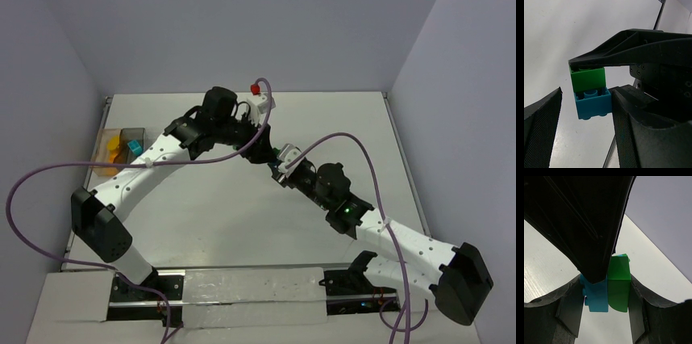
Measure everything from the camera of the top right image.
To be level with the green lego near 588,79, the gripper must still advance 5 mm.
